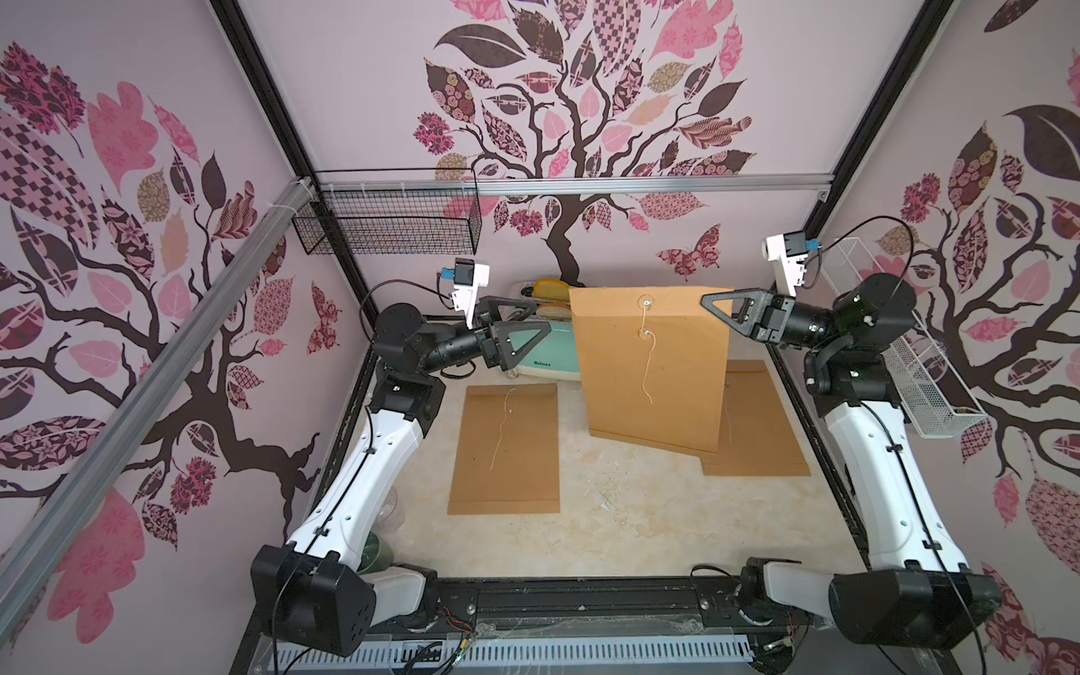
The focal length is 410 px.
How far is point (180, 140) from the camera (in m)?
0.62
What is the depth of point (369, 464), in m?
0.47
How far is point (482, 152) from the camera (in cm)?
90.0
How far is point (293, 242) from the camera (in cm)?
85.5
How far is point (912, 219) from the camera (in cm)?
76.5
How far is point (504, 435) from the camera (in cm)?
98.9
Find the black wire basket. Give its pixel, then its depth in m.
(436, 210), 0.951 m
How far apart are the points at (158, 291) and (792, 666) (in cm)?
116.0
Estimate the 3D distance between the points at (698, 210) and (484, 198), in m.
0.53
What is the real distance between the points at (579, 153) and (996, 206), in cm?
71.4
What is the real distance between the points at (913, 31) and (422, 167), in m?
0.97
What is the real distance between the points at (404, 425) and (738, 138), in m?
0.89
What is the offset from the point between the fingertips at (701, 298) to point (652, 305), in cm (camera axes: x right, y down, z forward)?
-6.3, 0.7, 2.3
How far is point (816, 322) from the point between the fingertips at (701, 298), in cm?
14.4
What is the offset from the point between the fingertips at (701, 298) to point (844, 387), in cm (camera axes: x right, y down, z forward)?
14.0, 11.8, -8.6
